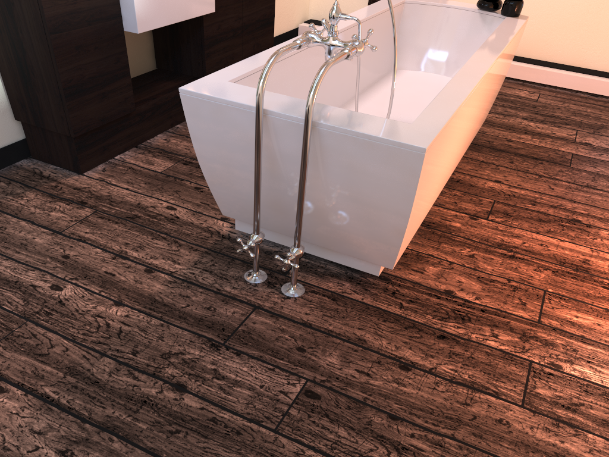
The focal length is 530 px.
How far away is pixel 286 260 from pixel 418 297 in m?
0.54

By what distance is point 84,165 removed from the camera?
251cm

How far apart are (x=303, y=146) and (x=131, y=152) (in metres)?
1.52

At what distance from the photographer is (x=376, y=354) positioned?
1707mm

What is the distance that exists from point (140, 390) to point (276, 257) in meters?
0.58

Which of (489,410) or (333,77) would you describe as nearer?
(489,410)

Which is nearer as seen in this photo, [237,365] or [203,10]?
[237,365]

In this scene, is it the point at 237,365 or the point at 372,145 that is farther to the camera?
the point at 237,365

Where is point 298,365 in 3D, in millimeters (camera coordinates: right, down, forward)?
(-18, 361, 1650)

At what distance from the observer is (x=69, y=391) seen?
59.6 inches

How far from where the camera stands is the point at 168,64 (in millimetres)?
3188

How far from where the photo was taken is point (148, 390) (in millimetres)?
1535

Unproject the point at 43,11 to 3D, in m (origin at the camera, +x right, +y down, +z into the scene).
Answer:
(-1.01, -0.92, 2.03)

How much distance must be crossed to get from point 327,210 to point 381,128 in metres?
0.38

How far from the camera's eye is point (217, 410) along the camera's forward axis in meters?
1.50

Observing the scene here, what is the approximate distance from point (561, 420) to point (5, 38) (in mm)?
2519

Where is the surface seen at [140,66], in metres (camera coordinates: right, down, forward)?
(-0.97, -1.09, 3.14)

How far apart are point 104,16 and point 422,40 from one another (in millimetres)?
1833

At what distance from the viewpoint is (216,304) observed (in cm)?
184

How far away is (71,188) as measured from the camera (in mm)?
2403

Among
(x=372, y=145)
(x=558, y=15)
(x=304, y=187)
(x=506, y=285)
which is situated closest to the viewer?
(x=372, y=145)

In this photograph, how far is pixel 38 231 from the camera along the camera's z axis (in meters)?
2.11

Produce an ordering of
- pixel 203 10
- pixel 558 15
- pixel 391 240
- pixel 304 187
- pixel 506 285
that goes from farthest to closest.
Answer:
pixel 558 15 > pixel 203 10 > pixel 506 285 > pixel 391 240 > pixel 304 187
